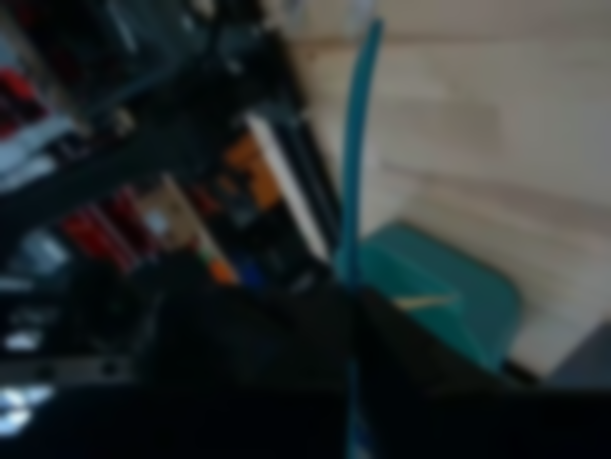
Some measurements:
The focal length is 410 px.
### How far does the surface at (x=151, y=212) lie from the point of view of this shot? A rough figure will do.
2575 millimetres.

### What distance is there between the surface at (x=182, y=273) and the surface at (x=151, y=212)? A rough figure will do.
1577 millimetres.

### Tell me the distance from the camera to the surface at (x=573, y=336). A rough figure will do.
372 millimetres.

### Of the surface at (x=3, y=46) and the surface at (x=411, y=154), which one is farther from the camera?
The surface at (x=3, y=46).

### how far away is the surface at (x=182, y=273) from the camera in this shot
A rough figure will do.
4038 millimetres.

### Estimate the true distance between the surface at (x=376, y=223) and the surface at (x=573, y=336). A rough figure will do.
257 millimetres.

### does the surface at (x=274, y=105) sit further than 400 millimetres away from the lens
Yes.

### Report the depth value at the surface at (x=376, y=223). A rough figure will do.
545 millimetres.

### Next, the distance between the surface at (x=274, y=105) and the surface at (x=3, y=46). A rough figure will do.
2002 millimetres.

